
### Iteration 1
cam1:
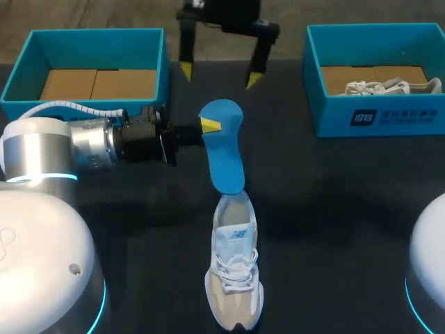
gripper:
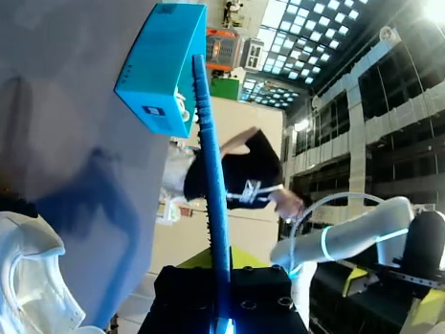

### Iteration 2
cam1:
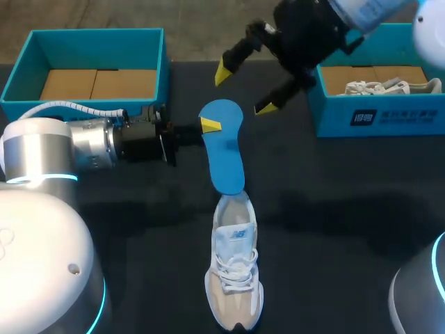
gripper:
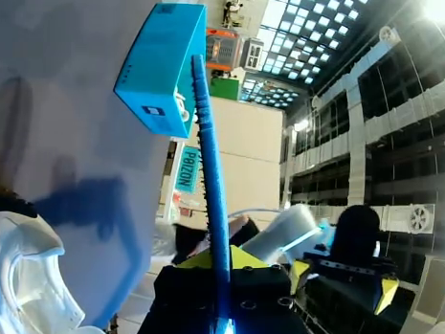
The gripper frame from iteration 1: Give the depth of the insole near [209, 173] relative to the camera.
0.08 m or so.
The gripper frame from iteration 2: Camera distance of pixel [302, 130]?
8.04 m, roughly.
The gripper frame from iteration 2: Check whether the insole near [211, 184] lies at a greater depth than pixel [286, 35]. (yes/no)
no
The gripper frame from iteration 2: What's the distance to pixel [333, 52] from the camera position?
5.97 m from the camera.
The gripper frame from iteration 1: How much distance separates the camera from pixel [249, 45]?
Roughly 3.24 m from the viewpoint.
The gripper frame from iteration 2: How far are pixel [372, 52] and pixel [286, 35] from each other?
About 3.15 m.
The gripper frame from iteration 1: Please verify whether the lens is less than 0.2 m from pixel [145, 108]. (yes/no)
no
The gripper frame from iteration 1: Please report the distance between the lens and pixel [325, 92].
7.11 m or so.
